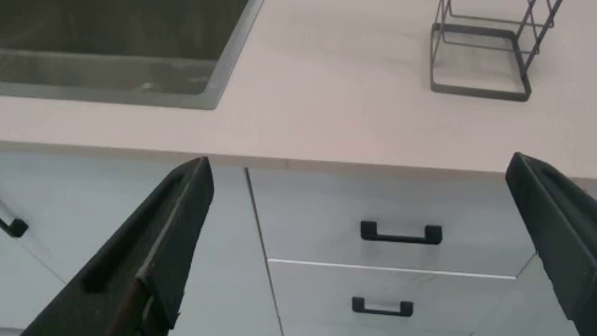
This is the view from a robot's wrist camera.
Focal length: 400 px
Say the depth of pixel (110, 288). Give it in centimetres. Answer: 8.1 cm or so.
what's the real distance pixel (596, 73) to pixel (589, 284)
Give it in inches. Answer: ~22.3 in
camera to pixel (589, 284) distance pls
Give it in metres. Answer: Somewhere near 0.080 m.
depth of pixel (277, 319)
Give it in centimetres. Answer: 81.5 cm.
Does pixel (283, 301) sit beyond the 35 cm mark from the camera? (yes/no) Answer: yes
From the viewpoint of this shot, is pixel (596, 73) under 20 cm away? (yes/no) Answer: no
